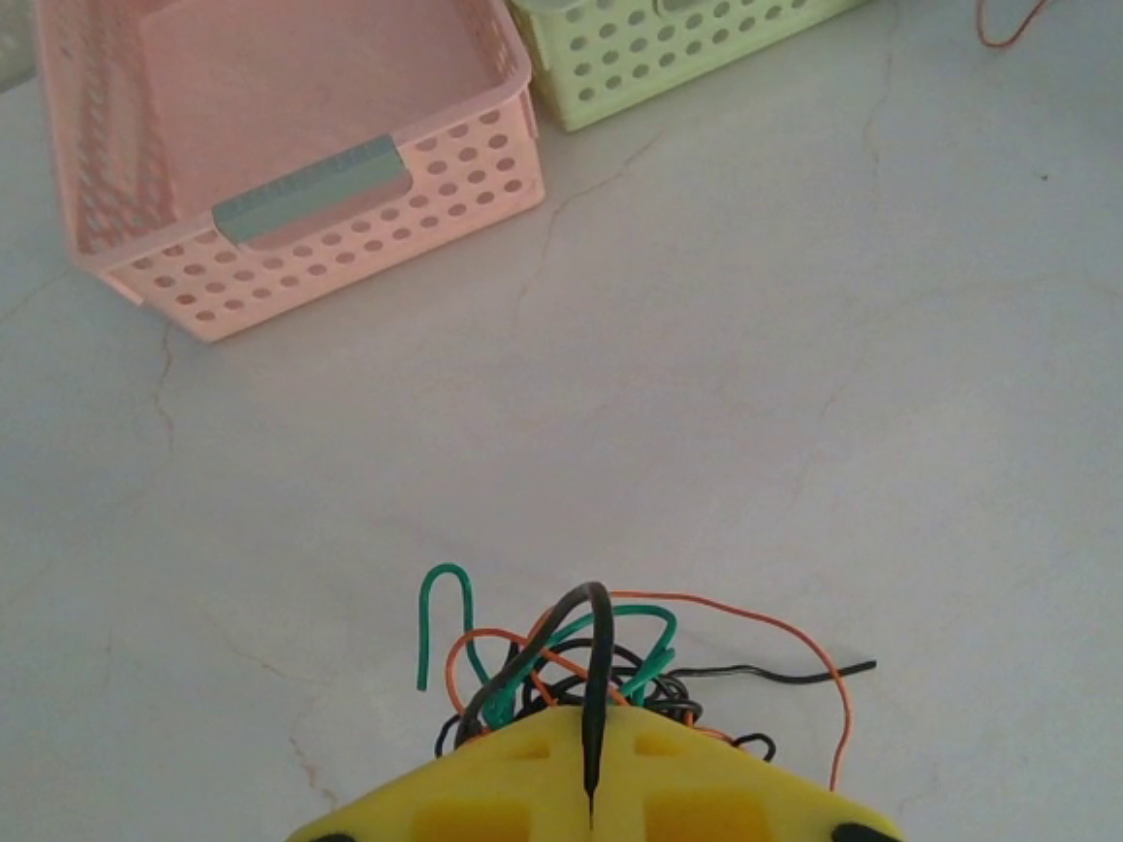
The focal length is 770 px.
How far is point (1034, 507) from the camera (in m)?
0.297
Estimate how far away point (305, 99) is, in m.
0.435
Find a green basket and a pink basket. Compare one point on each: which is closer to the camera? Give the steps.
Green basket: pixel (606, 57), depth ≈ 35.8 cm
Pink basket: pixel (260, 154), depth ≈ 42.5 cm
Compare the depths: 35.8 < 42.5
Closer to the camera: green basket
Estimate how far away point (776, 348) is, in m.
0.339
